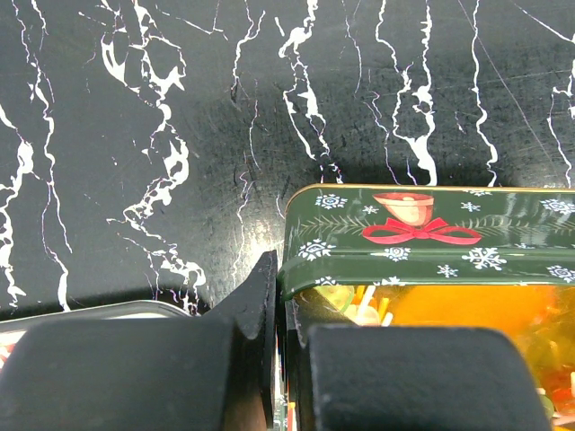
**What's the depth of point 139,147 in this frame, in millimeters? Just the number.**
223

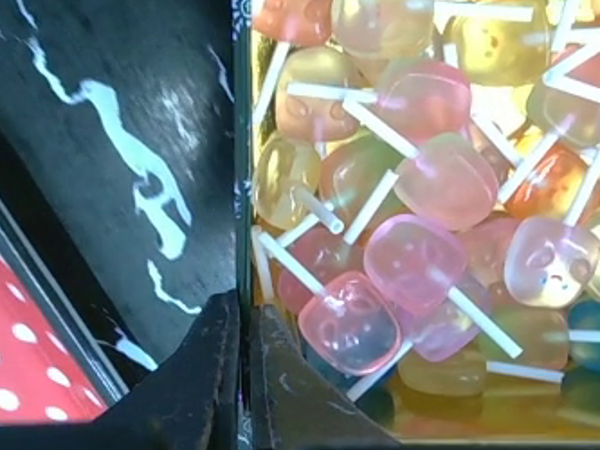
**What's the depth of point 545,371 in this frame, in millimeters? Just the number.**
183

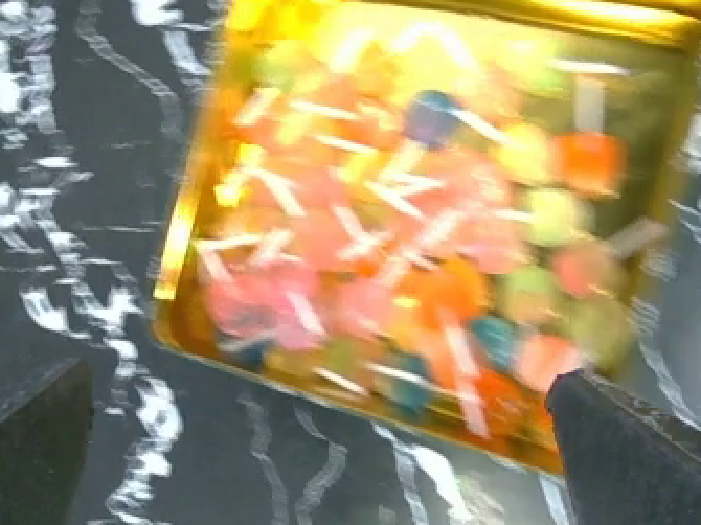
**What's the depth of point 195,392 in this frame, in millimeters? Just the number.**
355

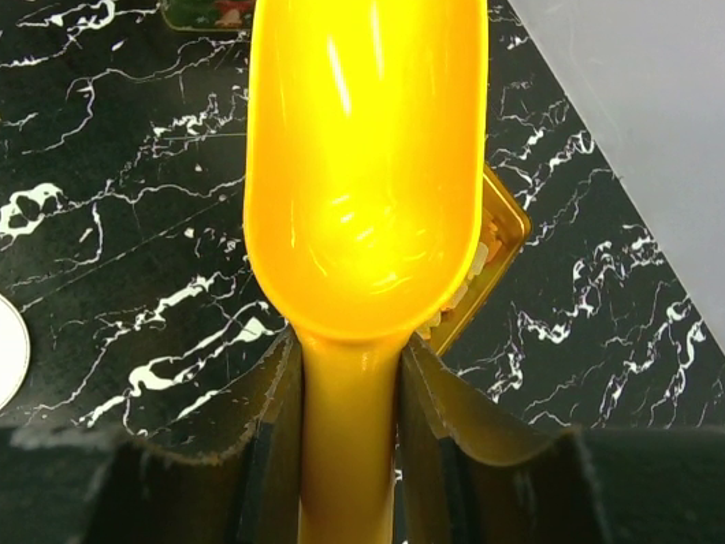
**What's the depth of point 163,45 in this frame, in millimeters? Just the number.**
390

